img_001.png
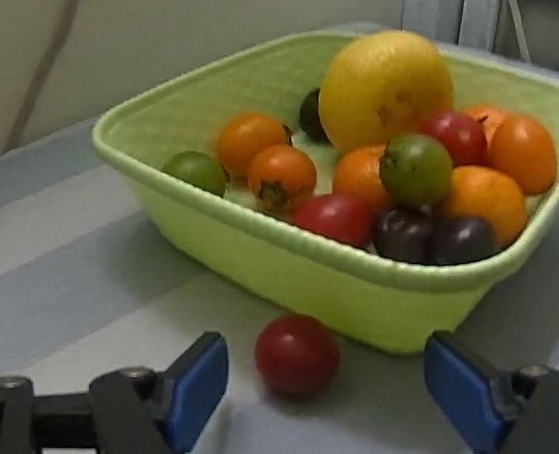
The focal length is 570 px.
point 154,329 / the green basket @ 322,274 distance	0.076 m
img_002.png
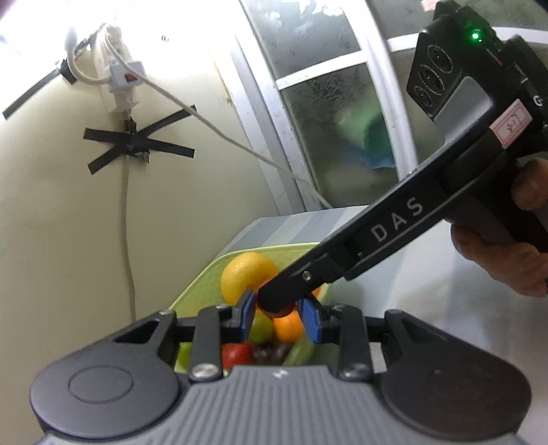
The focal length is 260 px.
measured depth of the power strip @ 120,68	0.257 m
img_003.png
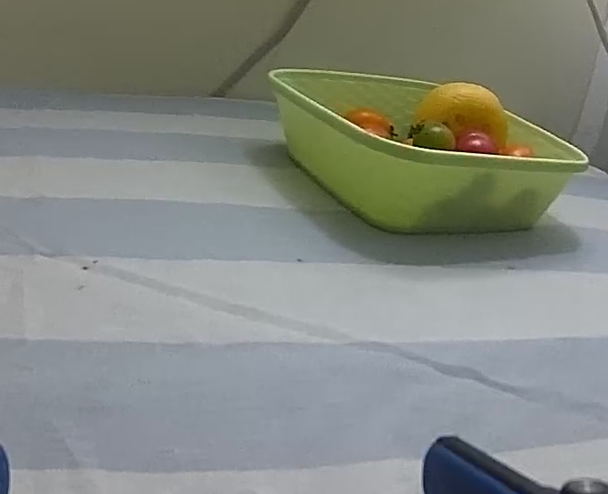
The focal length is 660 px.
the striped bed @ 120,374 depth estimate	0.230 m
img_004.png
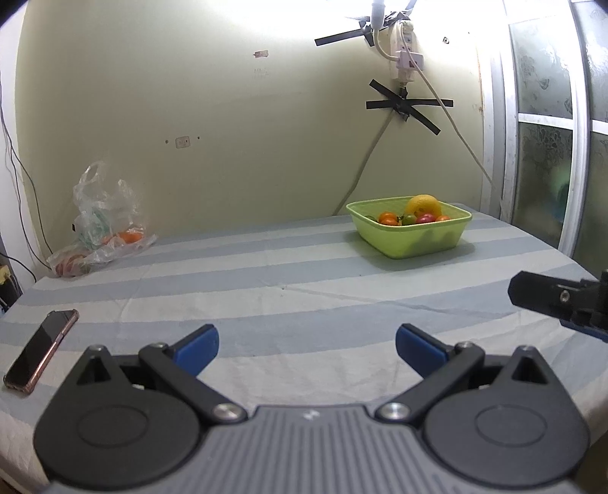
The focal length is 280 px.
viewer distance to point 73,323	0.301 m
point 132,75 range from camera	0.461 m
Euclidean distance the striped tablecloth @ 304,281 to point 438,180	0.508 m
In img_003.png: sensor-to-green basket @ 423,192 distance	0.354 m
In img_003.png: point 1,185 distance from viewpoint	0.344 m
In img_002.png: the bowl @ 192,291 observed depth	0.295 m
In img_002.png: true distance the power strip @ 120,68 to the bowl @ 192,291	0.335 m
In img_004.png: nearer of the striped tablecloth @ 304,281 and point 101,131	the striped tablecloth @ 304,281
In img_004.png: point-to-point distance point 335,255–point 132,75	0.626 m
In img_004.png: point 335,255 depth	0.439 m
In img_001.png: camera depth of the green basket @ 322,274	0.165 m
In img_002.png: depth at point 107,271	0.328 m
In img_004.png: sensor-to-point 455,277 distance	0.342 m
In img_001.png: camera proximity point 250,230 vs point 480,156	point 250,230
